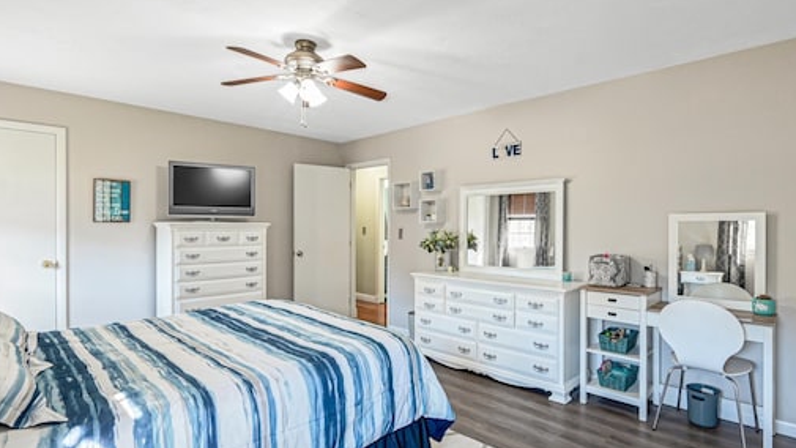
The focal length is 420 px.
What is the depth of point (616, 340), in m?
3.100
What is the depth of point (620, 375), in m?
3.057
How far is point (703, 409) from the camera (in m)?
2.711
